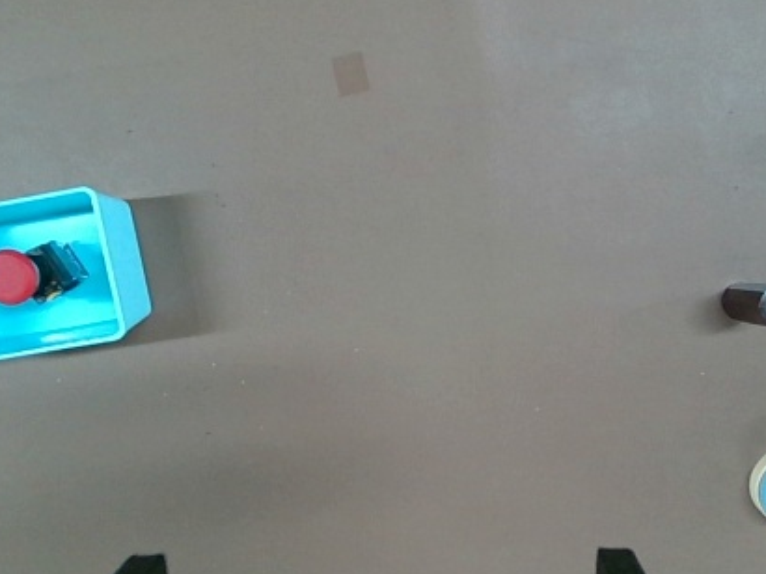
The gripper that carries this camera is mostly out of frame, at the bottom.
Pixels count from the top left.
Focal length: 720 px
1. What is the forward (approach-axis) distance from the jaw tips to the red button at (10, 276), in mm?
330
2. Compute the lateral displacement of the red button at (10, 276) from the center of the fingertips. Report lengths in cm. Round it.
28 to the left
